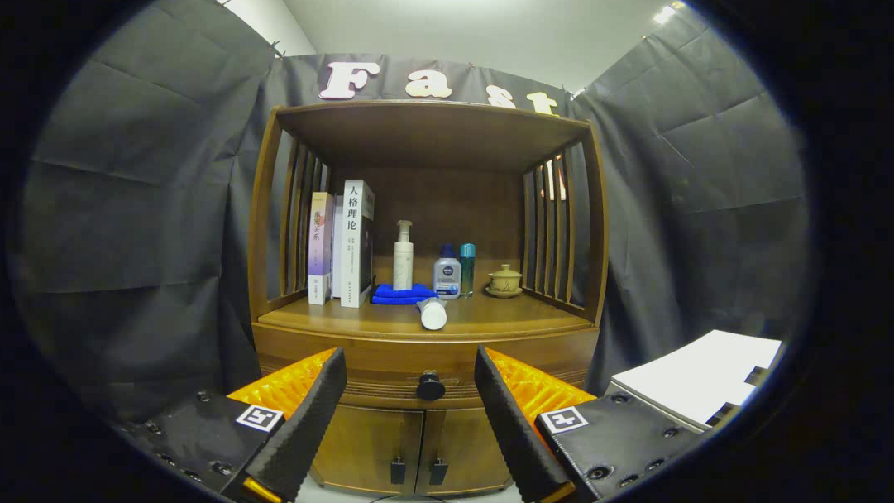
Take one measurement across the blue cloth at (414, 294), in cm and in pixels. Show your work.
Physical size ≈ 12.7 cm
Edges: (374, 294), (436, 294)
Apparent size = 436 − 374 = 62 px
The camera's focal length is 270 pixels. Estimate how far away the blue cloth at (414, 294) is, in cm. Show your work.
Depth = focal length × physical size ÷ apparent size = 270 × 12.7 ÷ 62 = 55.3 cm
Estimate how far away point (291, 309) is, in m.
0.426
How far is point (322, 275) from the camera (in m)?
0.485
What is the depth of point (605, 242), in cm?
36.7
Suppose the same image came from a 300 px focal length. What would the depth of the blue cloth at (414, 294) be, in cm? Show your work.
Depth = focal length × physical size ÷ apparent size = 300 × 12.7 ÷ 62 = 61.5 cm
